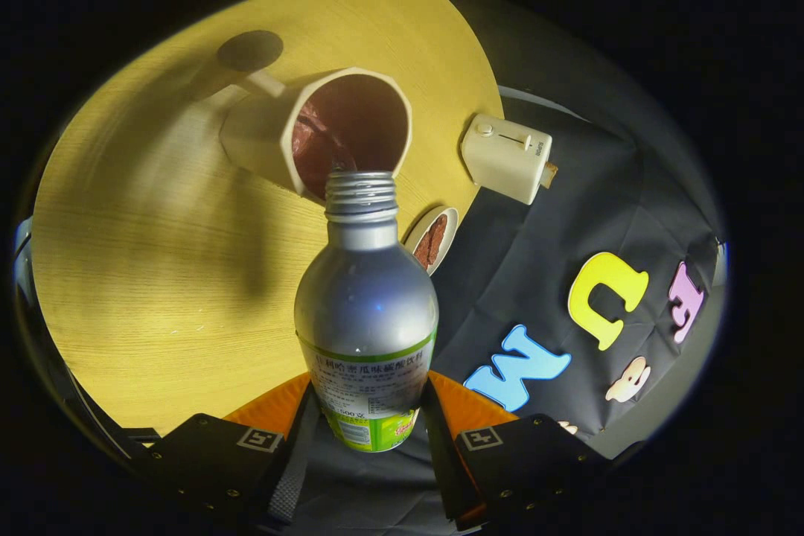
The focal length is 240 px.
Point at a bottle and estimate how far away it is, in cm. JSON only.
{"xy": [365, 298], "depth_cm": 8.0}
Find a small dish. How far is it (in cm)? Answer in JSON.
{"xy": [445, 211], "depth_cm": 47.2}
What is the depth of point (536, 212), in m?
0.60
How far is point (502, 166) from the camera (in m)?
0.35
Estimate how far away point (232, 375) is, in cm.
28.4
